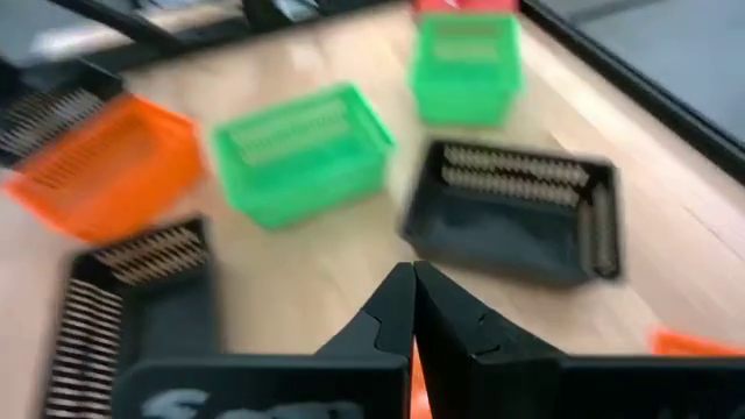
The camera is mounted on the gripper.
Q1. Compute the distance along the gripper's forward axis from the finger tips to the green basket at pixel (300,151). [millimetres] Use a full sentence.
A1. In the gripper's forward direction, the gap from the tips to the green basket at pixel (300,151) measures 302 mm.

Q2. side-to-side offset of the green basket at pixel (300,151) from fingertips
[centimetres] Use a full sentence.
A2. The arm's lateral step to align the jaws with the green basket at pixel (300,151) is 8.7 cm to the left.

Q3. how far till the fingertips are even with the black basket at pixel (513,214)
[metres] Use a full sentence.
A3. The black basket at pixel (513,214) lies ahead of the gripper tips, along the gripper axis, by 0.218 m.

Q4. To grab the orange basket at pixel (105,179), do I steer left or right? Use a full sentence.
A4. Relative to the gripper, the orange basket at pixel (105,179) is on the left.

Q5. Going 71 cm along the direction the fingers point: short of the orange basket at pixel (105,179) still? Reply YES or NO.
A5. NO

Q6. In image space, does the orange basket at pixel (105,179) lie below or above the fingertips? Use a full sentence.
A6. In the photo, the orange basket at pixel (105,179) is above the fingertips.

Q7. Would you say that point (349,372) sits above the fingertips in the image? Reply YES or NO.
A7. NO.

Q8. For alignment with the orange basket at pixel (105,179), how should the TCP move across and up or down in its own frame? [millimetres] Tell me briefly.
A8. It's 301 mm to the left and 54 mm down.

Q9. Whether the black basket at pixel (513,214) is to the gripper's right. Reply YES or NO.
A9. YES

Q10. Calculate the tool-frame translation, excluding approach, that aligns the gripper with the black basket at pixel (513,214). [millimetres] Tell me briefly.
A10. Go 114 mm to the right and 64 mm down.

